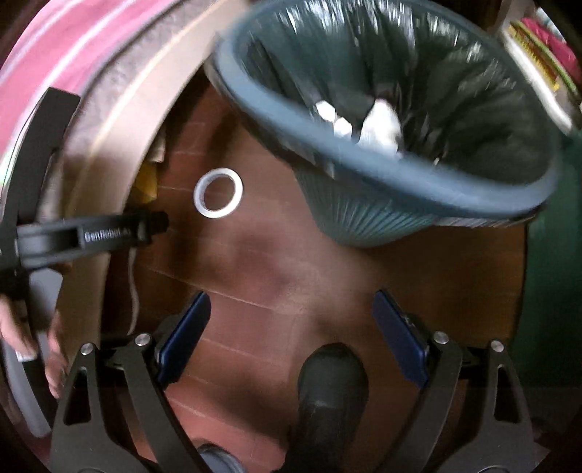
is the point at x=332, y=107 nearer to camera compared to the bin at x=382, y=175
(A) Yes (B) No
B
Camera distance of the point at x=201, y=387?
(A) 0.205 m (B) 0.337 m (C) 0.125 m (D) 0.554 m
B
So how far away from us is the point at x=197, y=390 in this picture?
(A) 0.181 m (B) 0.097 m (C) 0.336 m (D) 0.052 m
C
For this image, determine the depth of the point at x=258, y=248.
(A) 0.812 m (B) 0.389 m (C) 0.186 m (D) 0.089 m
B
Judging from the image, how far is the point at x=201, y=387 from the bin at x=382, y=175?
(A) 0.123 m (B) 0.240 m (C) 0.470 m (D) 0.063 m
C
how far between the point at x=274, y=299 and the point at x=211, y=362
(A) 0.178 m (B) 0.932 m (C) 0.536 m (D) 0.309 m
A
